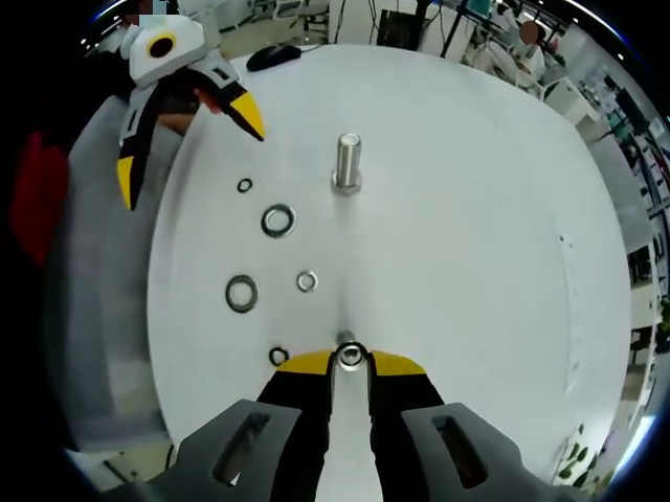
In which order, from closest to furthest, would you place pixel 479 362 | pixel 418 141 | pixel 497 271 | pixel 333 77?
pixel 479 362 < pixel 497 271 < pixel 418 141 < pixel 333 77

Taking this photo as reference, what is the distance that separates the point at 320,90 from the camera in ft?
0.88

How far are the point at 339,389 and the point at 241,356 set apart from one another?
0.10 metres

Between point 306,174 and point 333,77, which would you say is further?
point 333,77

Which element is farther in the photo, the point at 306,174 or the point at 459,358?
the point at 306,174

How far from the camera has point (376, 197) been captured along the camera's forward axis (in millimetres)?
222

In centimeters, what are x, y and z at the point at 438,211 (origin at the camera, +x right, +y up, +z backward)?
(10.2, 4.8, -22.2)

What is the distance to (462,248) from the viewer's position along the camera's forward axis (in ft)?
0.70

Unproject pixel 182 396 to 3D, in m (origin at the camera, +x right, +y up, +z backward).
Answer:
(-0.176, -0.155, -0.157)

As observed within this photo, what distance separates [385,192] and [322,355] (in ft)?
0.58

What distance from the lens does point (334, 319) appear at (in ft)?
0.62

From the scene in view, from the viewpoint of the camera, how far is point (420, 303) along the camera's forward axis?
0.645 ft

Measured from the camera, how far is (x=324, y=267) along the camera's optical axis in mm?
201

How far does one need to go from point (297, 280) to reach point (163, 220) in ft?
0.64

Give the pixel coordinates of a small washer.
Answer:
(351,357)

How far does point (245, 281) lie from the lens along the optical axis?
193 millimetres

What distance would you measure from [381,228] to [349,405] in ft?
0.56

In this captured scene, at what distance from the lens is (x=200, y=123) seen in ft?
0.81
